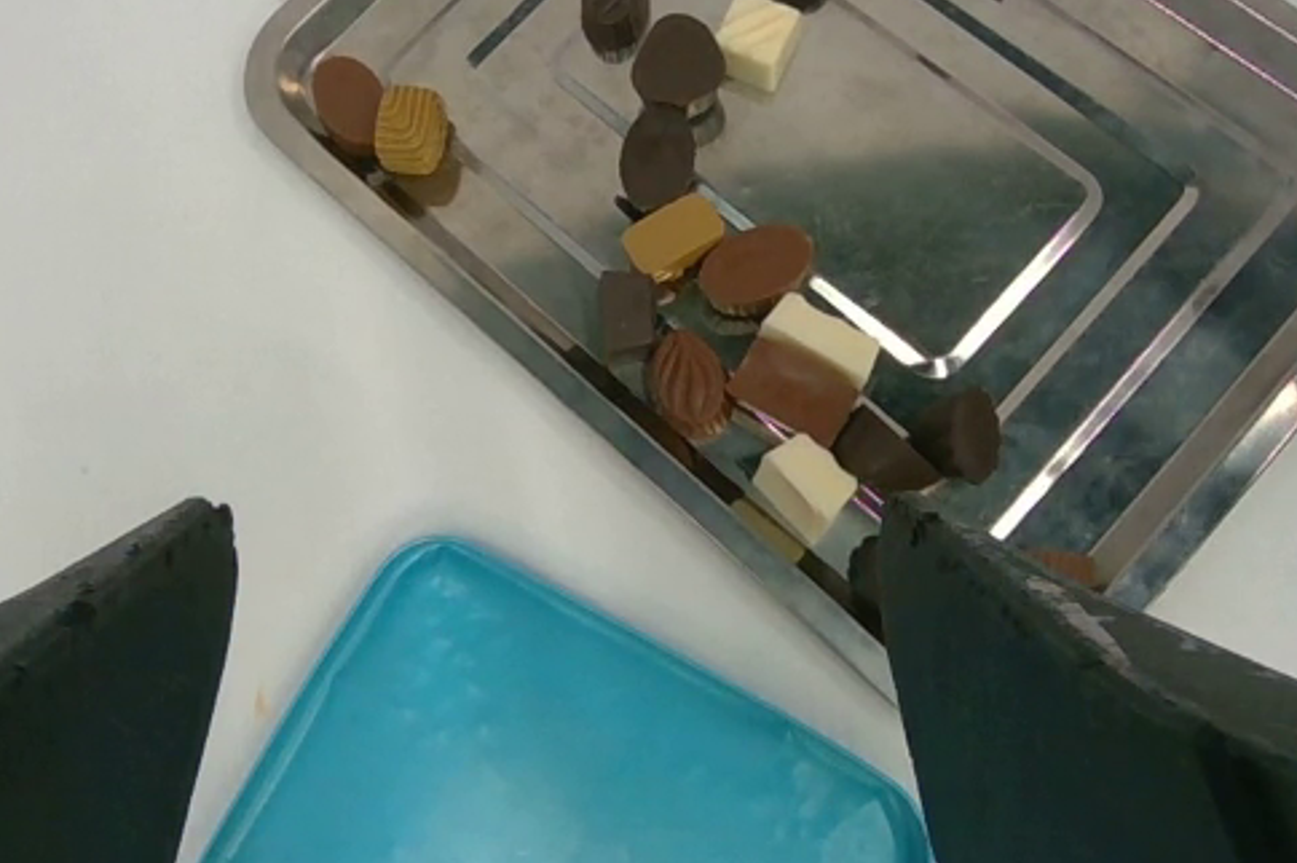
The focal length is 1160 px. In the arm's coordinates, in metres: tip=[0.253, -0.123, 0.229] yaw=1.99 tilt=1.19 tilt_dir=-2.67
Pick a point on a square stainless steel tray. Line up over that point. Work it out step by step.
Square stainless steel tray: pixel (1290, 320)
Where the gripper would land: (649, 644)
Error right in the image: about 0.201 m
Error up in the image: about 0.095 m
Image right, in the arm's axes = (cos(yaw), sin(yaw)) = (cos(1.99), sin(1.99)) = (-0.407, 0.913)
Image up, in the arm's axes = (-sin(yaw), cos(yaw)) = (-0.913, -0.407)
Move = error right * image right + error up * image up = 0.201 * (-0.407, 0.913) + 0.095 * (-0.913, -0.407) = (-0.169, 0.145) m
New position = tip + move = (0.253, -0.123) + (-0.169, 0.145) = (0.084, 0.022) m
Distance to move = sqrt((-0.169)^2 + 0.145^2) = 0.223 m
Lined up to begin with (within 0.02 m)? 0.223 >= 0.02, so no
